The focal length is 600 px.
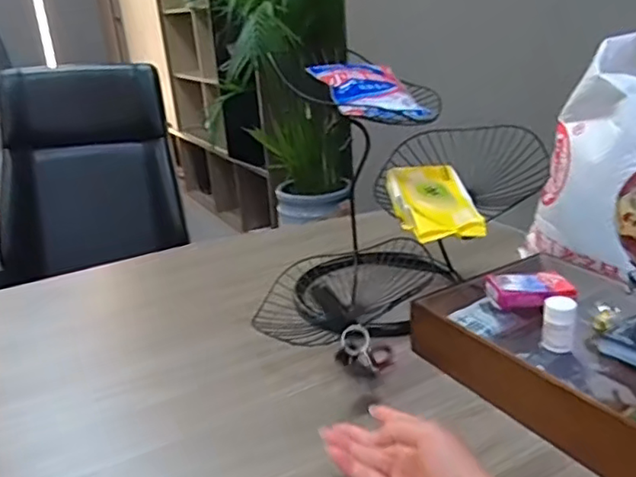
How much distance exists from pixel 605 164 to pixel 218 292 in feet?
2.15

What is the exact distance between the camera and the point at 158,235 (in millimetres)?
2029

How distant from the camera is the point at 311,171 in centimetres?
251.1

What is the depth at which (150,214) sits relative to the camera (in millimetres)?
2042

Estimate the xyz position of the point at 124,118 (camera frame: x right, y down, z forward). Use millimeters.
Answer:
(-647, -402, 2040)

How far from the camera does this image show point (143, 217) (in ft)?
6.72

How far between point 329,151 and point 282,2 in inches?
25.16

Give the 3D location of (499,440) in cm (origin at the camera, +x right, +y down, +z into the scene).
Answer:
(18.3, 20.3, 59.8)

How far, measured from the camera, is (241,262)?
1094mm

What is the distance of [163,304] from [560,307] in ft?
2.33

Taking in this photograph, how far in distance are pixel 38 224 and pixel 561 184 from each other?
5.493 feet

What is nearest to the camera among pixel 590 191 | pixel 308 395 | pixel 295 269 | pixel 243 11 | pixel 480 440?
pixel 480 440

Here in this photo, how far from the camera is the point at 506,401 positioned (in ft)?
2.06

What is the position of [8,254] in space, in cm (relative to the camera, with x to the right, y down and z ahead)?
(-96.7, 5.1, 192.0)

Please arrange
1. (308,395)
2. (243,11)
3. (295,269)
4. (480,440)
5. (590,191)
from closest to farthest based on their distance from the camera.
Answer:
(480,440) < (308,395) < (590,191) < (295,269) < (243,11)

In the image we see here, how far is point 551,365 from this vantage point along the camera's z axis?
62.3 centimetres

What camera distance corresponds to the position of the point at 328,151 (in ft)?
8.08

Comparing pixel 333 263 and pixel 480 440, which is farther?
pixel 333 263

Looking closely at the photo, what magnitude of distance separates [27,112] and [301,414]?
1.69 meters

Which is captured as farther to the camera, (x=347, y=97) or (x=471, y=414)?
(x=347, y=97)

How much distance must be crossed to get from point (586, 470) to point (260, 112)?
214.9cm

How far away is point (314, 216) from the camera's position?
246.0 cm
